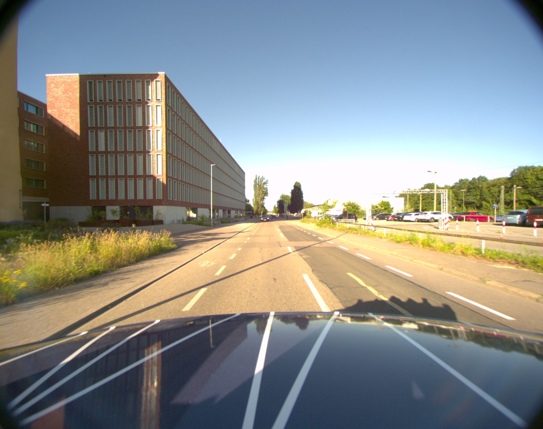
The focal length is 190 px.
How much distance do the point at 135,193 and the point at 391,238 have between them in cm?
3086

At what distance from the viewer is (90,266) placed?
5.15 m

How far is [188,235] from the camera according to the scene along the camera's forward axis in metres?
15.9

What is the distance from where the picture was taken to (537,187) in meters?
79.9

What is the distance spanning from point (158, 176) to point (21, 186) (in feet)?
39.9

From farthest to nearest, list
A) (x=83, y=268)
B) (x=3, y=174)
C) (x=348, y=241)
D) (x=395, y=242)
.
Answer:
1. (x=3, y=174)
2. (x=348, y=241)
3. (x=395, y=242)
4. (x=83, y=268)

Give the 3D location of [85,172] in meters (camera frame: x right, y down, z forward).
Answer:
(-26.35, -6.18, 26.80)

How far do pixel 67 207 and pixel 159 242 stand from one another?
3091 centimetres

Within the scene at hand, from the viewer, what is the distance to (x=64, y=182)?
88.4ft

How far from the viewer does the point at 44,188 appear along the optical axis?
106 ft

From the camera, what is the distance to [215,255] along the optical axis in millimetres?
8699

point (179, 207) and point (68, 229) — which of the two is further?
point (179, 207)

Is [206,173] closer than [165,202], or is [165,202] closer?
[165,202]

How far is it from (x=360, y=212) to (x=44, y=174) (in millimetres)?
66395

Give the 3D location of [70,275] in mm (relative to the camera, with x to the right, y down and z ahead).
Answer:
(-4848, 1418, 4567)

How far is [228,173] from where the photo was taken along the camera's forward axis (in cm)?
5925

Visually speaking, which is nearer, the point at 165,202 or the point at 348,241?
the point at 348,241

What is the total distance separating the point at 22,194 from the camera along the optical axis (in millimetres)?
19674

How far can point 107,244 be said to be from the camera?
6044mm

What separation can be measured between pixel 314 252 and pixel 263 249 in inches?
103

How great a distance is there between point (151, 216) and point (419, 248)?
2985 centimetres

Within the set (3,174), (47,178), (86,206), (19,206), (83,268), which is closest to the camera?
(83,268)

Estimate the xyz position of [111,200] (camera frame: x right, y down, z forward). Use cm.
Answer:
(-2266, -231, 2682)
